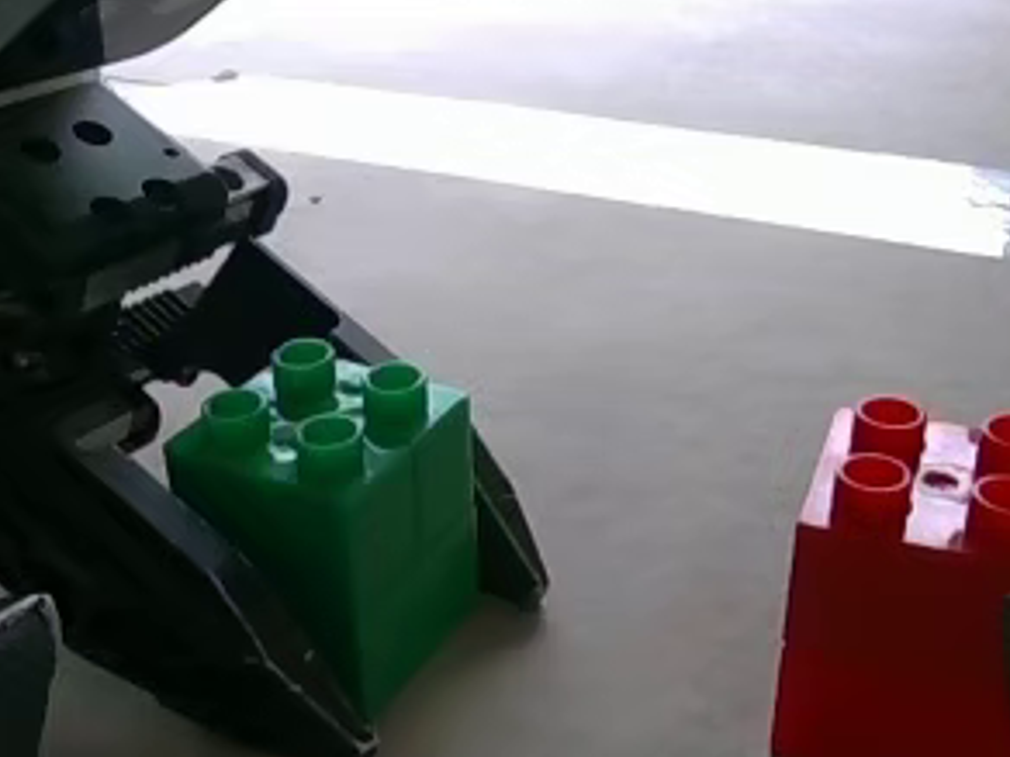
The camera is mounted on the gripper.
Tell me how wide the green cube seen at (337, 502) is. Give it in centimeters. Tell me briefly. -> 3.7 cm wide.
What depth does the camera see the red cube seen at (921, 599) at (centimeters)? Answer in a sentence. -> I'd estimate 16.0 cm.
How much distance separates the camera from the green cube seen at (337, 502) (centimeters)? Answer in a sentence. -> Its depth is about 18.1 cm.
